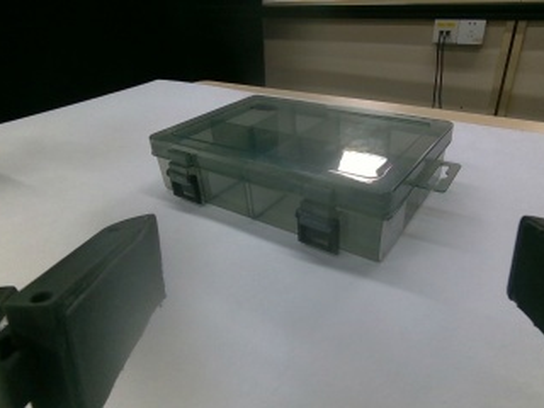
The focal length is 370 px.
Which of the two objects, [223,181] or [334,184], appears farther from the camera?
[223,181]

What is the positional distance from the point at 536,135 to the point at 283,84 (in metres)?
1.534

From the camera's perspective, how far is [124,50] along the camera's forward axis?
0.997 m

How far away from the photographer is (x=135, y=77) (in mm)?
1035

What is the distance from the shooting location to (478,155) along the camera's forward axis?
1.045 feet

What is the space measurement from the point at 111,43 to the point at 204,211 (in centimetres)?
87.5

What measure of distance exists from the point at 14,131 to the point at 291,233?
0.428 metres

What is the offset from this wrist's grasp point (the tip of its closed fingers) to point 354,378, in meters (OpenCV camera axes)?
(0.017, 0.067, 0.041)

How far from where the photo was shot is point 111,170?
1.175 feet

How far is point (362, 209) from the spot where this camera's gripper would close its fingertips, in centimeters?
8.8

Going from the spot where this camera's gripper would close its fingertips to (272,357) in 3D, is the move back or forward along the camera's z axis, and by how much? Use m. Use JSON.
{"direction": "forward", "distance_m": 0.054}

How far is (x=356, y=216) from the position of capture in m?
0.201

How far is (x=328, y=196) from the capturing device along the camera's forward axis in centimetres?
20.0

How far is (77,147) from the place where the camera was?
420 mm

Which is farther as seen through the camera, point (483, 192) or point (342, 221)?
point (483, 192)

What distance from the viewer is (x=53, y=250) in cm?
25.4

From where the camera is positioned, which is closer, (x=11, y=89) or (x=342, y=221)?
(x=342, y=221)

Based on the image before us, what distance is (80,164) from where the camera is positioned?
378mm

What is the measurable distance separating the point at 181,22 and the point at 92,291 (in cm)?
122.3

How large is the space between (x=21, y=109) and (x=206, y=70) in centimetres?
57.7

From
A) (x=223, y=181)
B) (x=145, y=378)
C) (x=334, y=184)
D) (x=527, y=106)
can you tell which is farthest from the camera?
(x=527, y=106)

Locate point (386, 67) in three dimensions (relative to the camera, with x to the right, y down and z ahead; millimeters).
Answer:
(468, -558, 1468)

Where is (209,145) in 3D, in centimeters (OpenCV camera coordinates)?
(-4.3, -4.1, 26.4)

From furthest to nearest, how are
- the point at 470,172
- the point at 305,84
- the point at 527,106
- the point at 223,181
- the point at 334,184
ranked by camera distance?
the point at 305,84 > the point at 527,106 > the point at 470,172 > the point at 223,181 > the point at 334,184

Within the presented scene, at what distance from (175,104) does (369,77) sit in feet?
3.935

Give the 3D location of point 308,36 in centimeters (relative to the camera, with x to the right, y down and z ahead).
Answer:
(16.1, -72.8, 159.2)

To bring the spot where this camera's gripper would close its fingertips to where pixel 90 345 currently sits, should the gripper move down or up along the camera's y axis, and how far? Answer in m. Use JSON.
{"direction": "down", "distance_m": 0.018}
